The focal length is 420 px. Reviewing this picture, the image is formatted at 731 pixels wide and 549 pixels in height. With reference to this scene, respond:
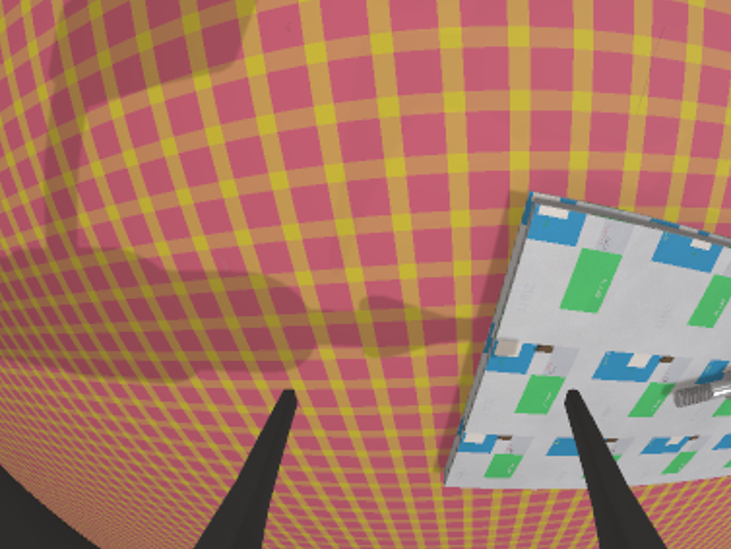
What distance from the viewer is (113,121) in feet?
0.40

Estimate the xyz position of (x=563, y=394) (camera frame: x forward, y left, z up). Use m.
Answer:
(0.147, -0.077, -0.048)

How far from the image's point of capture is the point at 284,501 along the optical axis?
0.25 m

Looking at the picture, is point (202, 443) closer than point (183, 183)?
No

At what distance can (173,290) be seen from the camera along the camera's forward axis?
15.7cm

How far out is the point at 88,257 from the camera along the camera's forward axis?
15.4 cm

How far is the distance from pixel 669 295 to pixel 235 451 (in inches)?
8.99

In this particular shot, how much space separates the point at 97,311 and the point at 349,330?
12.4 cm

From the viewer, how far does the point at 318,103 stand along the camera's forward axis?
0.11 meters

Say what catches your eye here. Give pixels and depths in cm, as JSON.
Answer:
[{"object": "book", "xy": [648, 346], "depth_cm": 12.8}, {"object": "bolt", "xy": [728, 387], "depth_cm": 12.4}]

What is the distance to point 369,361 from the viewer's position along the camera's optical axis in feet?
0.54

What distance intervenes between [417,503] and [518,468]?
0.265 feet

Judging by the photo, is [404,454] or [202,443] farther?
[202,443]

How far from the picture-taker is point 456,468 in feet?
0.60

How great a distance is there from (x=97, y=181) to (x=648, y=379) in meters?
0.23

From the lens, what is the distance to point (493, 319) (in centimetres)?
14.2

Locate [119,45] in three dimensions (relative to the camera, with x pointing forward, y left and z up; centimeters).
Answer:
(10.6, 8.2, 7.3)
